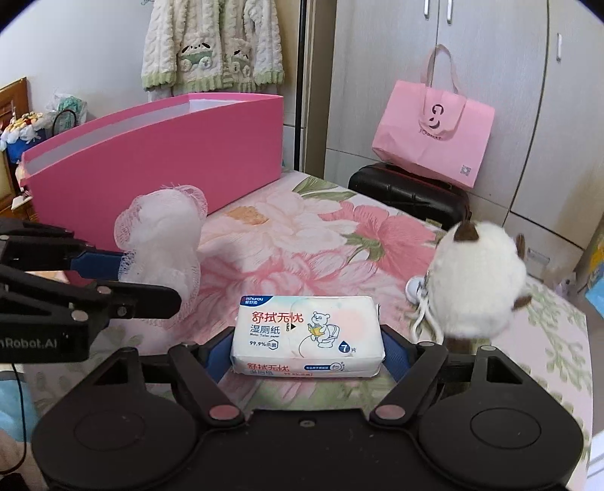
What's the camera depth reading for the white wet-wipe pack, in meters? 0.13
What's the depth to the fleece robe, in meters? 0.70
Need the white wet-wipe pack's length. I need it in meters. 0.07
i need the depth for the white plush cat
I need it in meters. 0.15
